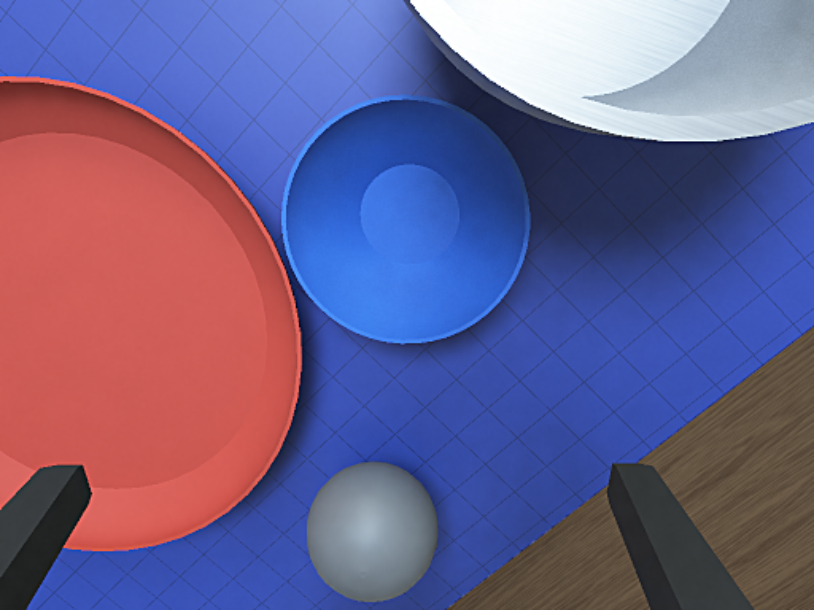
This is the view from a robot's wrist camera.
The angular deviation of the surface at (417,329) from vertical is 28 degrees.
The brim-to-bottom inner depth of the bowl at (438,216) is 0.030 m.
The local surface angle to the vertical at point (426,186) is 90 degrees.
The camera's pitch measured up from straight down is 16 degrees.
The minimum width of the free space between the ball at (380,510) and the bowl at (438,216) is 0.060 m.
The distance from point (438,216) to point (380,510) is 0.120 m.
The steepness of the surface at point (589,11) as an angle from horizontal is 0 degrees.
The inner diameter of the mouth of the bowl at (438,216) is 0.087 m.
